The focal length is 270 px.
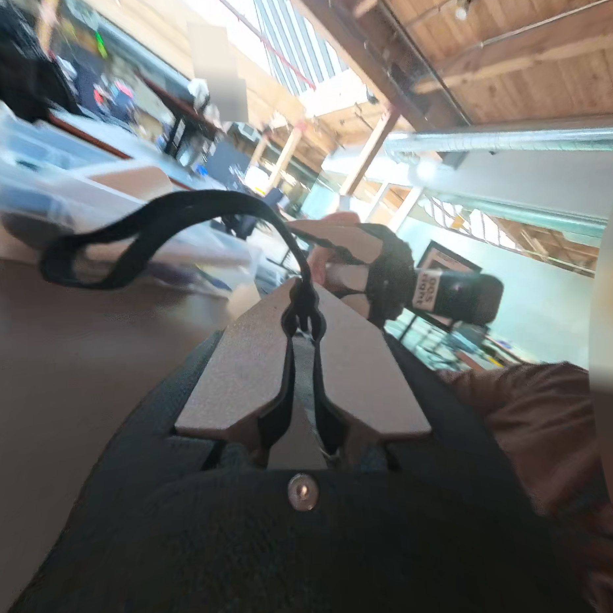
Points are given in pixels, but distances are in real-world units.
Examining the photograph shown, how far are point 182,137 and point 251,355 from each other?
12.070 feet

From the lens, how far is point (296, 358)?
0.398 meters

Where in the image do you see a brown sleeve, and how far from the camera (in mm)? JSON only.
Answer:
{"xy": [523, 418], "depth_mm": 355}

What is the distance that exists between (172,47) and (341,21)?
348.7 cm

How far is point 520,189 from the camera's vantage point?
3.500 m

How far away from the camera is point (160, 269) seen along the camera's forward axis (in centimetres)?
35.7

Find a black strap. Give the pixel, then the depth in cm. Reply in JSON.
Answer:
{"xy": [181, 209], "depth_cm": 11.5}

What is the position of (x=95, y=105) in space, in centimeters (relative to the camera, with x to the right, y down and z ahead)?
(-201.7, -191.6, 253.1)

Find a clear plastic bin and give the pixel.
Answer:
[41,168]

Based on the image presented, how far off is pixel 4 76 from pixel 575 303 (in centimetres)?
510.9

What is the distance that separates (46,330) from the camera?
21.3 centimetres

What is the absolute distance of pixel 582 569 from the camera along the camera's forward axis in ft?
0.804

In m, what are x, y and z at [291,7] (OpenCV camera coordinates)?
(-0.230, -4.457, 3.975)

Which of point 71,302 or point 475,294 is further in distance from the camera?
point 71,302

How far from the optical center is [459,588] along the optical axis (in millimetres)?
39

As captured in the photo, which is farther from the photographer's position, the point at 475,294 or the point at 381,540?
the point at 475,294

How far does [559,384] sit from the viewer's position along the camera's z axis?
1.180 ft

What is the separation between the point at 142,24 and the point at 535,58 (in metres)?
6.039

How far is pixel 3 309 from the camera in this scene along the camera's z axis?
0.685 ft

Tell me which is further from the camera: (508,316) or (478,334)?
(478,334)

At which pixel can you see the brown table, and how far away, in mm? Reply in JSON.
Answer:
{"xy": [75, 349], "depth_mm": 212}
